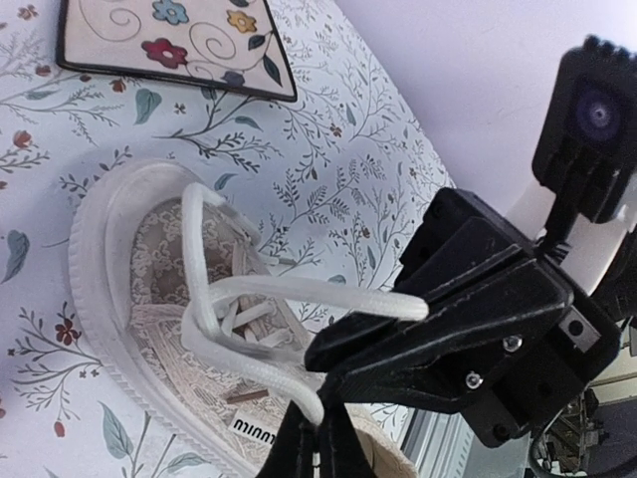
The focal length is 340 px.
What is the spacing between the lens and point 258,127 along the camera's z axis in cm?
27.4

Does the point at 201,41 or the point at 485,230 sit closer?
the point at 485,230

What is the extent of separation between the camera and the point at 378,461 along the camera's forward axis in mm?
171

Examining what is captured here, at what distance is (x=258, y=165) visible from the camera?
0.26m

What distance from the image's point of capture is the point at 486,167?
58.7 centimetres

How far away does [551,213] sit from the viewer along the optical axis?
10.3 centimetres

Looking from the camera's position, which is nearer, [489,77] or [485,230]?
[485,230]

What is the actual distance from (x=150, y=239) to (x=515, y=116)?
0.61 m

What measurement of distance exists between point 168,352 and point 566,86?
17.4 cm

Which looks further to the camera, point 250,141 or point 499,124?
point 499,124

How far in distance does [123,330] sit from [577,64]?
187mm

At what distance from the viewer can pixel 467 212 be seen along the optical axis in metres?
0.12

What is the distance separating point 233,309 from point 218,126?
155mm

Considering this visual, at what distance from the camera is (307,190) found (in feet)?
0.96

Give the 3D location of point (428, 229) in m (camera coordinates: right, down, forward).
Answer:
(0.048, -0.002, 0.141)

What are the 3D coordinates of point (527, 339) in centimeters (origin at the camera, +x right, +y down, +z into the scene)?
(6.7, 3.3, 9.0)

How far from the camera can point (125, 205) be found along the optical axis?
5.12 inches

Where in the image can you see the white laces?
(299, 289)
